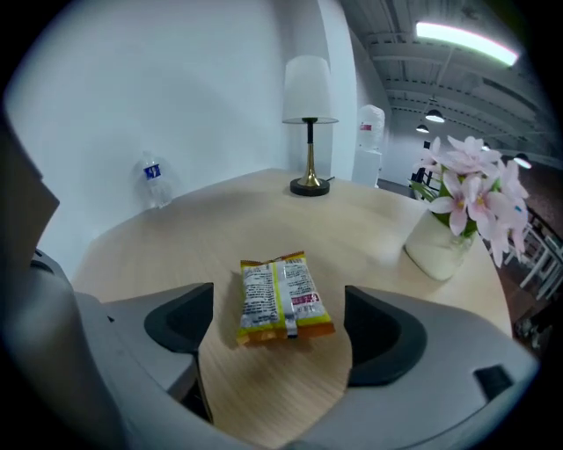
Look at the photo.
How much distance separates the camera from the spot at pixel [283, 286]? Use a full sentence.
The spot at pixel [283, 286] has a depth from the camera of 124mm.
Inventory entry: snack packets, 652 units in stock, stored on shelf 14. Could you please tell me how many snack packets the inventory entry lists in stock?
The entry lists 652 units in stock.
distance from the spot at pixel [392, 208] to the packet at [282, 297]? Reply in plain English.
Straight-line distance, the spot at pixel [392, 208] to the packet at [282, 297]: 370mm.
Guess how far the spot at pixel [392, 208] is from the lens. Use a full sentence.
The spot at pixel [392, 208] lies at roughly 293mm from the camera.
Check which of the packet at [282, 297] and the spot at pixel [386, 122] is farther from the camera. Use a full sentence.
Between the packet at [282, 297] and the spot at pixel [386, 122], the greater distance from the camera belongs to the spot at pixel [386, 122].
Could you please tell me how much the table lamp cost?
Can't tell from the photo.
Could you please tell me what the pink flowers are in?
The pink flowers are in a white vase.
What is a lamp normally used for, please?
Giving light.
